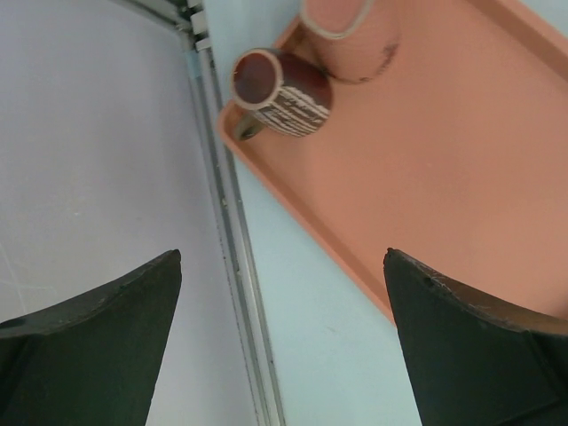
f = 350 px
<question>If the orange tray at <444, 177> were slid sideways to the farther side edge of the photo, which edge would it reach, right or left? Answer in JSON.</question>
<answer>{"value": "left"}</answer>
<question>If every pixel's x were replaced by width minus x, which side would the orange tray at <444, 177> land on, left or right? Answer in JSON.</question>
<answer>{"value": "left"}</answer>
